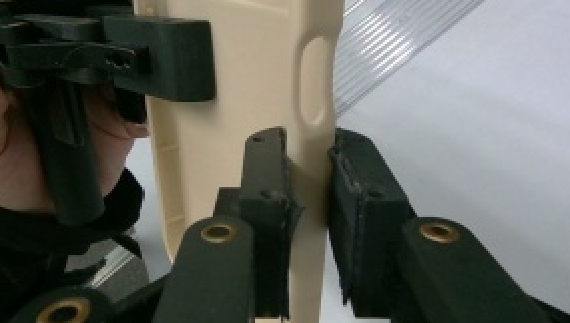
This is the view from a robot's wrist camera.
more distant of the spot at 65,25 / the spot at 484,231:
spot at 484,231
d_depth(the spot at 129,5, the spot at 115,53) (inches):
2.3
distance from camera to the spot at 99,127 (inches):
8.5
